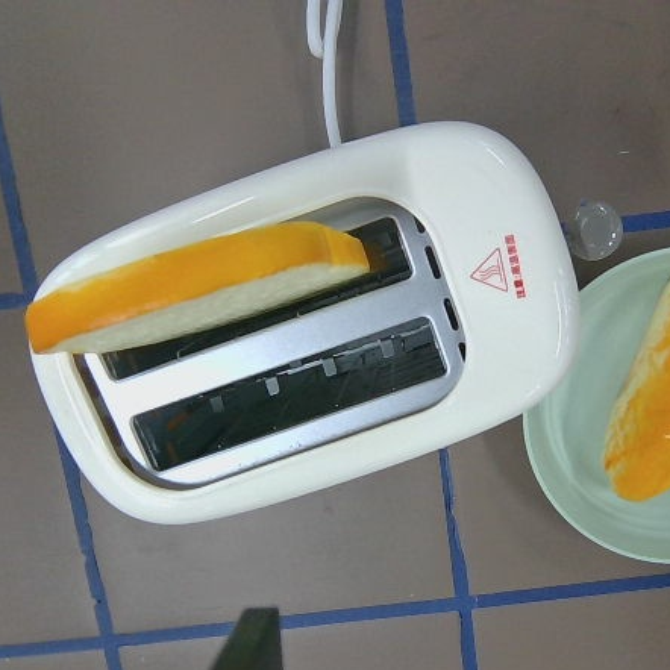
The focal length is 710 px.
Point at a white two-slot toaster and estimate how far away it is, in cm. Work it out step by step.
Pixel: (278, 405)
Opposite edges: (52, 412), (563, 237)
Span in pixels = √((563 − 52)² + (412 − 237)²) = 540 px
Real span ≈ 21.7 cm
Distance = focal length × real span / span in pixels = 710 × 21.7 / 540 = 28.5 cm
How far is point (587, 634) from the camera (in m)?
0.484
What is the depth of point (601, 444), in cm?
45.3
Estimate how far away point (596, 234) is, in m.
0.295
